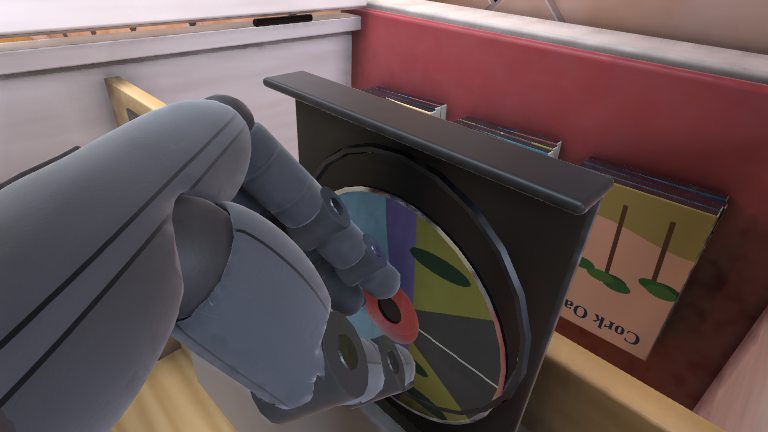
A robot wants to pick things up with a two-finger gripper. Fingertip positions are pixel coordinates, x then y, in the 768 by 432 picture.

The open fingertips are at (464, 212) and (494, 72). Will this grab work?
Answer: Yes

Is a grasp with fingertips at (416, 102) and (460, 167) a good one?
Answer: No

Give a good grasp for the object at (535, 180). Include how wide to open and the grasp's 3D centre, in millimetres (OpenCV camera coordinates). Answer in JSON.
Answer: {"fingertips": [[436, 93], [439, 172]], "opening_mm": 26, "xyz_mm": [18, -27, 142]}

